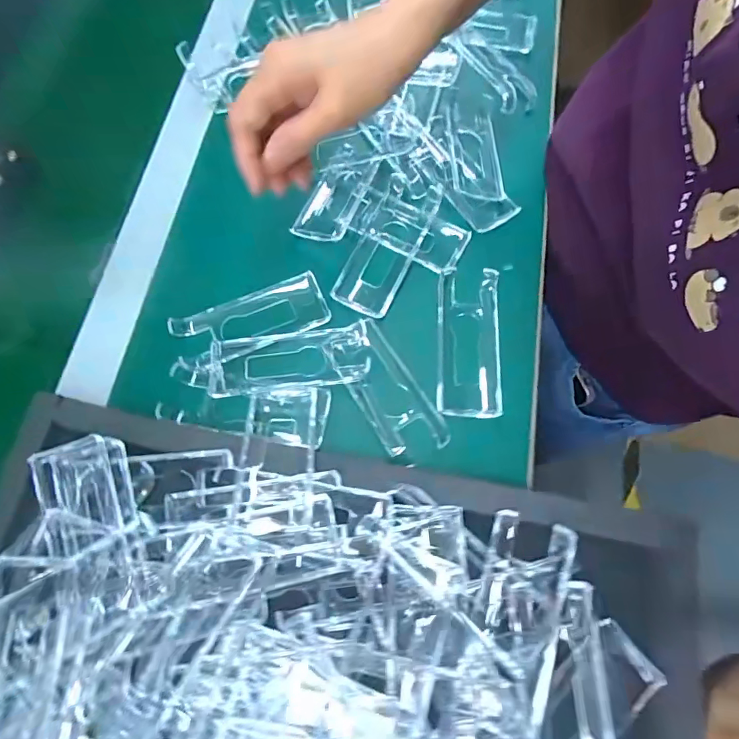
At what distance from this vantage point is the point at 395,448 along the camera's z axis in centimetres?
30.7

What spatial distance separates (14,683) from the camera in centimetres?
23.3

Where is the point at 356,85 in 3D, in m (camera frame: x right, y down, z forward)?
(-0.007, -0.157, 0.255)

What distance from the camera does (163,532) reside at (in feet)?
0.883

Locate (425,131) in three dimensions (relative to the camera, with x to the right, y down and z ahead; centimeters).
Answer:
(4.7, -20.2, 39.1)

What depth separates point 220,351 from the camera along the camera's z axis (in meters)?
0.326

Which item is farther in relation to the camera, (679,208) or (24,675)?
(24,675)

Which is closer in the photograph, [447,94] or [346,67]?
[346,67]

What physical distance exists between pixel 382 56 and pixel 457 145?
0.160 meters

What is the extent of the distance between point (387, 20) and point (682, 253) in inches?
7.62

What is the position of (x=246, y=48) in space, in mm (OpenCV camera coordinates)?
(-116, -305, 437)

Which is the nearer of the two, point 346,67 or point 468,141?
point 346,67

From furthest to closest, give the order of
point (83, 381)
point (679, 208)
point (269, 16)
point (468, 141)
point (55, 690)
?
point (269, 16) > point (468, 141) > point (83, 381) > point (55, 690) > point (679, 208)

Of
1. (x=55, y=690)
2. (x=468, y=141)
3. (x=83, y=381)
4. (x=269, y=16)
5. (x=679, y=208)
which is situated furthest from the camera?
(x=269, y=16)

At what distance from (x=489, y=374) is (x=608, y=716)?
0.680 feet

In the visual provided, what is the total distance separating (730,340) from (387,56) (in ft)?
0.717

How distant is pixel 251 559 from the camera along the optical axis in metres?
0.262

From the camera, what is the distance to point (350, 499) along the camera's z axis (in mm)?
280

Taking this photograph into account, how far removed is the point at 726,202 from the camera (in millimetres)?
177

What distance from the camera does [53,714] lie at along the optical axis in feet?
0.742

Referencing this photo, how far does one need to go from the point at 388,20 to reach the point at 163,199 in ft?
0.809

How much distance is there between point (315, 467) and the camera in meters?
0.286

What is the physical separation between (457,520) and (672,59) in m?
0.248
